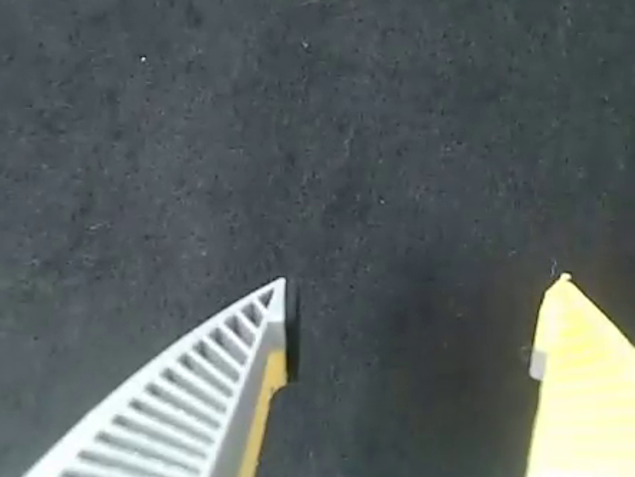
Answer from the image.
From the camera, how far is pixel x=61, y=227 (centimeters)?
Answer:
17.3 centimeters.
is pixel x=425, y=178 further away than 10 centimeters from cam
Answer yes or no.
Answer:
Yes.
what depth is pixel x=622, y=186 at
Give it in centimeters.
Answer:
16.3 centimeters.
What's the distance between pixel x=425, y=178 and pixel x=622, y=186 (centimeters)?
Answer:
4.9 centimeters.
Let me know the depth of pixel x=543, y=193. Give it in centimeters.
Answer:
16.4 centimeters.
